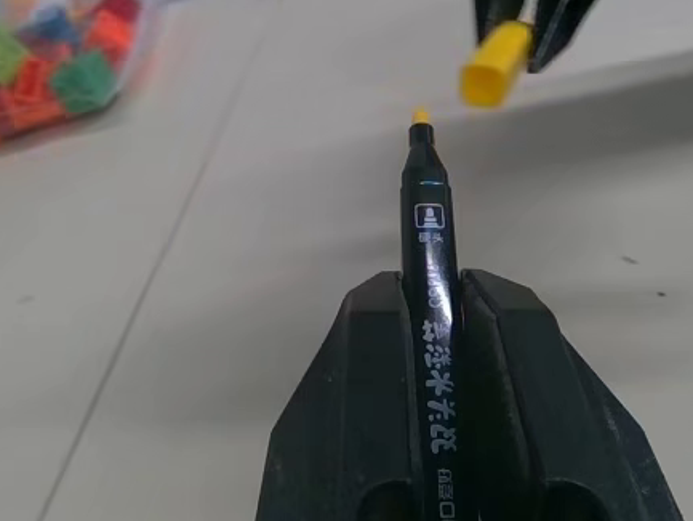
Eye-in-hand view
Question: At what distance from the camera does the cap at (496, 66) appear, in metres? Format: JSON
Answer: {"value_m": 0.134}

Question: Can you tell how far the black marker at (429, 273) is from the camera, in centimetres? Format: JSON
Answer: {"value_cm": 9.3}

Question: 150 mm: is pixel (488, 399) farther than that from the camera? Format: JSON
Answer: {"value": false}

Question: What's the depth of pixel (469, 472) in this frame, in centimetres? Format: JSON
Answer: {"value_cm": 7.6}

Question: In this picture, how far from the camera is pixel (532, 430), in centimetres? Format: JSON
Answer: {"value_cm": 6.2}

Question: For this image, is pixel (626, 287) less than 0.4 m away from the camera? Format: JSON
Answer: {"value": true}

